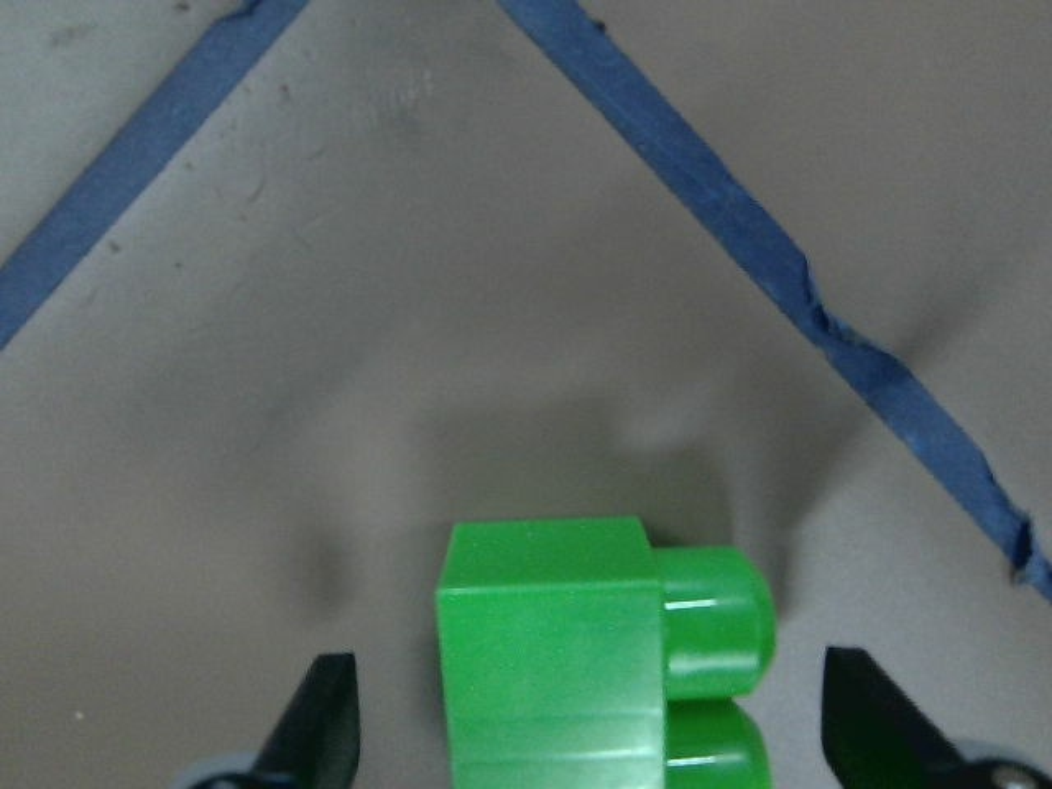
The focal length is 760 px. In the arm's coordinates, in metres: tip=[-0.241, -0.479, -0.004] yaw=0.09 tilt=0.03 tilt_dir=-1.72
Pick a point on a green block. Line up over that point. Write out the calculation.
Green block: at (576, 628)
Going straight down, the gripper lands at: (585, 669)
Gap right in the image ≈ -0.004 m
Gap up in the image ≈ 0.023 m
Image right, in the arm's axes = (cos(yaw), sin(yaw)) = (cos(0.09), sin(0.09)) = (0.996, 0.090)
Image up, in the arm's axes = (-sin(yaw), cos(yaw)) = (-0.090, 0.996)
Move = gap right · image right + gap up · image up = -0.004 · (0.996, 0.090) + 0.023 · (-0.090, 0.996) = (-0.006, 0.023) m
Target = tip + move = (-0.241, -0.479) + (-0.006, 0.023) = (-0.247, -0.456) m
Length of the move = √((-0.006)² + 0.023²) = 0.024 m
Already lined up (within 0.02 m)? 0.024 ≥ 0.02, so no
